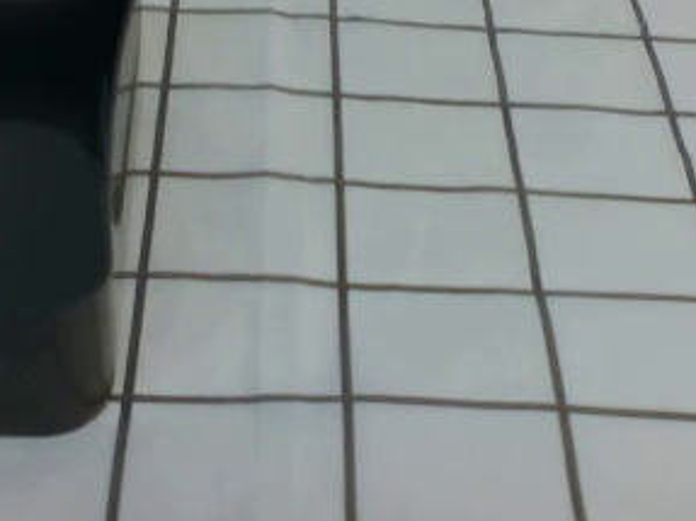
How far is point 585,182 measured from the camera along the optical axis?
15.61 inches

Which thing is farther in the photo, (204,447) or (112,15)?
(112,15)

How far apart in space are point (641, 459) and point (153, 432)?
4.22 inches

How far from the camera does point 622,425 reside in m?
0.328

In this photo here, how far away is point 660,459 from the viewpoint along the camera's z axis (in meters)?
0.321

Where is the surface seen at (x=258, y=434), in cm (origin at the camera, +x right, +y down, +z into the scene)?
(-2.0, 3.8, 31.8)

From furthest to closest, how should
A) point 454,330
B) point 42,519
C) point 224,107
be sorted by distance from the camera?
1. point 224,107
2. point 454,330
3. point 42,519

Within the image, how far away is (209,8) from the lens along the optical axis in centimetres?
44.8

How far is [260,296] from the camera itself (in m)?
0.352

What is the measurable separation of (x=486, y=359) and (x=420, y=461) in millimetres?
37

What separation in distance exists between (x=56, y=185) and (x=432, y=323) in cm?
10.6

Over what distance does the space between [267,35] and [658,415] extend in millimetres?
177

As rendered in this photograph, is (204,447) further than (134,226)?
No

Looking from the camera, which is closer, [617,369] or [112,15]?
[617,369]

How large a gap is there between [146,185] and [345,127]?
0.061 meters

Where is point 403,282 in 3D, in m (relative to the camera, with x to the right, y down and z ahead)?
(0.014, 0.005, 0.359)

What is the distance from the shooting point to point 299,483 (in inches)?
12.12

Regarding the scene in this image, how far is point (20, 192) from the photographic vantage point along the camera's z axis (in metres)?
0.375

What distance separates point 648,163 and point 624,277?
5.0cm

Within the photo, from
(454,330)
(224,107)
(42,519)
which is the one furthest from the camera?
(224,107)

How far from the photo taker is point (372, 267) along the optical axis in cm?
36.3

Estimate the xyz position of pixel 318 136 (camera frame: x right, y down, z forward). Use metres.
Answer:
(-0.008, -0.034, 0.402)

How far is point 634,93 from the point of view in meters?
0.431
